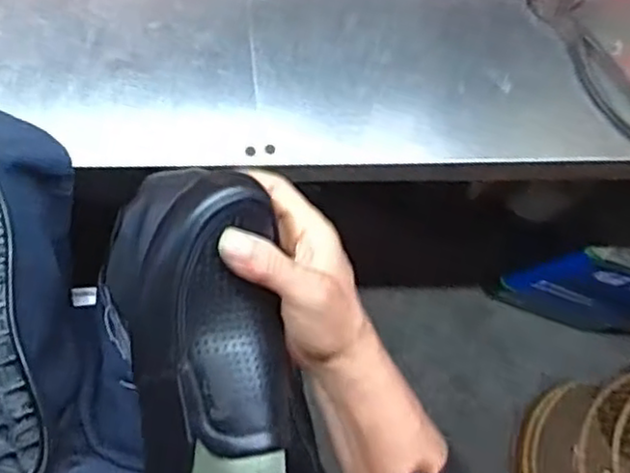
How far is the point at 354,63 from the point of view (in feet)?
2.469

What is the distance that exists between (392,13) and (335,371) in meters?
0.472

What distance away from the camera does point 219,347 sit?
41.5 centimetres

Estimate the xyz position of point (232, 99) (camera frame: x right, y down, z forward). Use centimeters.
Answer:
(-8.5, -14.0, 69.4)

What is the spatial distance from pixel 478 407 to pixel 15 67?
1.198 metres

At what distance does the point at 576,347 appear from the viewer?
1.818 meters

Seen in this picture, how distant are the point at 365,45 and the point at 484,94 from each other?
13.4 centimetres

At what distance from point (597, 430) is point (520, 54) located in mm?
817

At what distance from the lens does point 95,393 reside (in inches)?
24.51

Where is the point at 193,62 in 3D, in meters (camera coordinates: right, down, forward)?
(-0.126, -0.181, 0.694)

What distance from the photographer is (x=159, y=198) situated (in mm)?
431

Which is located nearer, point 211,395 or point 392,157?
point 211,395

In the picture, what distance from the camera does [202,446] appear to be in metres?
0.417

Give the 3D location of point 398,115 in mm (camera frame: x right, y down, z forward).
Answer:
(81, -128, 745)

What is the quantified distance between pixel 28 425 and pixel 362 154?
15.77 inches

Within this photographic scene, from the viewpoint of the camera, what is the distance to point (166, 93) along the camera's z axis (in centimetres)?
68.4

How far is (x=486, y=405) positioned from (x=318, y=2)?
1.041 metres

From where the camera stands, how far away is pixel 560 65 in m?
0.815

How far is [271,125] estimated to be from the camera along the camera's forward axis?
27.40 inches
